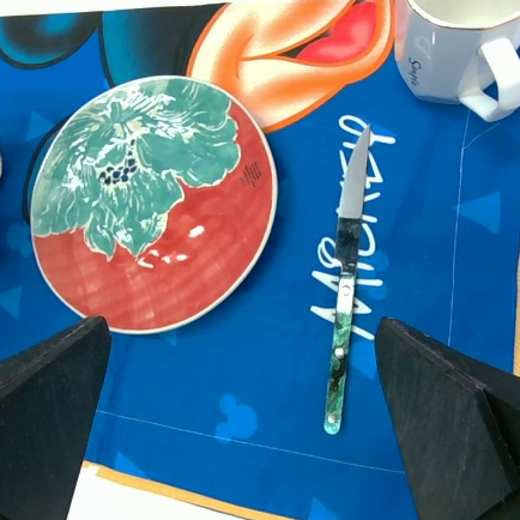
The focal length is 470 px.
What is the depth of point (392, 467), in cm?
32.3
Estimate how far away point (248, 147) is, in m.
0.37
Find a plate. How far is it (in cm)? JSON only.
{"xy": [147, 209], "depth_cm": 39.9}
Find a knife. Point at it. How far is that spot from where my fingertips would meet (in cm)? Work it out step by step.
Where the fingertips would meet: at (239, 326), depth ~ 14.9 cm
Knife: at (343, 298), depth ~ 34.7 cm
Forward = object depth - fingertip depth = 34.7 - 14.9 = 19.8 cm
Right of the fingertips ~ 7.6 cm
Down from the fingertips ~ 0.7 cm
Distance = sqrt(forward**2 + right**2 + down**2) = sqrt(19.8**2 + 7.6**2 + 0.7**2) = 21.2 cm
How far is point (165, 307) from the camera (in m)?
0.37
